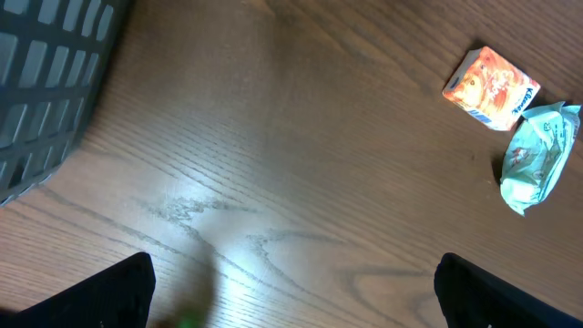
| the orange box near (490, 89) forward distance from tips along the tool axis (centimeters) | 21.2 |
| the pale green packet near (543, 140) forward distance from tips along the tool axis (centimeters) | 21.4 |
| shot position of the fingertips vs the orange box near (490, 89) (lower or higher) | lower |
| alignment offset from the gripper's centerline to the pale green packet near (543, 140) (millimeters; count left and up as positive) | -259, -39 |
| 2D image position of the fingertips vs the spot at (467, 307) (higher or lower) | higher |
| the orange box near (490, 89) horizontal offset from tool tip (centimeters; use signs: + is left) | -18.8 |
